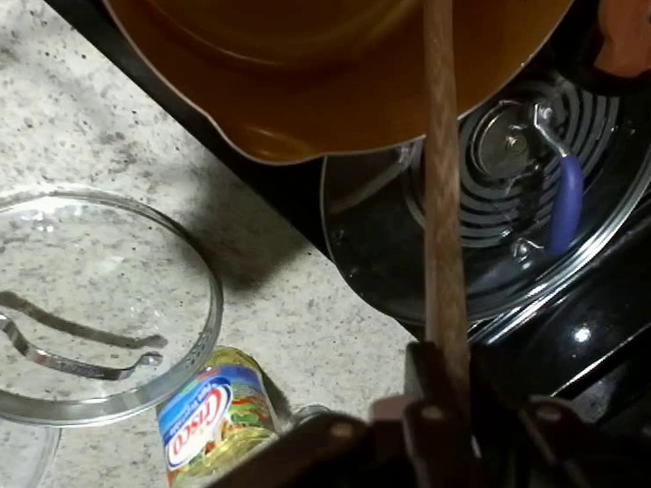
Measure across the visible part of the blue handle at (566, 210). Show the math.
Real span ~ 7.2 cm
Edges: (561, 254), (574, 156)
Span in pixels = sqrt((574 - 561)**2 + (254 - 156)**2) = 99 px
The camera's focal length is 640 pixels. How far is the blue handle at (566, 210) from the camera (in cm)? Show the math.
Distance from the camera = focal length * real span / span in pixels = 640 * 7.2 / 99 = 46.5 cm
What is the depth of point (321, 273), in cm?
57.9
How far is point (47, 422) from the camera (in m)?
0.558
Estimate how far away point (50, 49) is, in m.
0.403
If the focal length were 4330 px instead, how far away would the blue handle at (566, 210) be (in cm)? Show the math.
Distance from the camera = focal length * real span / span in pixels = 4330 * 7.2 / 99 = 314.9 cm
